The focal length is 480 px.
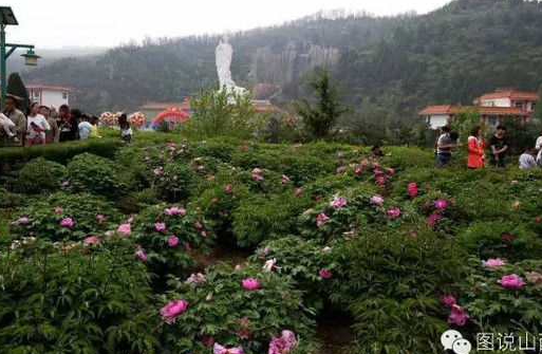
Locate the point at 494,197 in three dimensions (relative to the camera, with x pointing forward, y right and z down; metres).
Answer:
(5.75, 2.67, 0.24)

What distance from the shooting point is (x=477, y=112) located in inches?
1267

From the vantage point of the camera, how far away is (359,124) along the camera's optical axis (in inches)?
1388

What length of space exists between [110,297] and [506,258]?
124 inches

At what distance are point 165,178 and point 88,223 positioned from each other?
2900 mm

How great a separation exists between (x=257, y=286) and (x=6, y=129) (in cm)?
691

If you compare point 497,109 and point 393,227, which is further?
point 497,109

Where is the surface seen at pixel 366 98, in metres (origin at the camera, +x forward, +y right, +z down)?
(71.80, 14.31, -11.78)

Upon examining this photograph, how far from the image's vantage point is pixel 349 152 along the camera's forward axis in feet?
36.0

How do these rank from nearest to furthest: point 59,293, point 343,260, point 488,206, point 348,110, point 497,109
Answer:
point 59,293 < point 343,260 < point 488,206 < point 348,110 < point 497,109

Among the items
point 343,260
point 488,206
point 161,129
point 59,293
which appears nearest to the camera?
point 59,293

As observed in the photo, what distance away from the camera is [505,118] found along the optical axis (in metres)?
36.8

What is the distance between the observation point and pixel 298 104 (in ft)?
66.4

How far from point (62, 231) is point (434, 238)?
10.5 feet

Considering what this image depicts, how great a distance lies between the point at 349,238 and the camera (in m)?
3.86

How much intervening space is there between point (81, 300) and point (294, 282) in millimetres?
1476

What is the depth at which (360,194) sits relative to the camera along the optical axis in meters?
4.99

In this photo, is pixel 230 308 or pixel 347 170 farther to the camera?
pixel 347 170

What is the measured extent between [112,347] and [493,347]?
6.70 ft

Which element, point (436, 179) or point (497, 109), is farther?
point (497, 109)

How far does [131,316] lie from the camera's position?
2708mm

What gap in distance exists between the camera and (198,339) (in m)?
2.75

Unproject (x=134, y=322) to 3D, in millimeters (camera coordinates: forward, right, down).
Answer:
(2635, -755, 807)
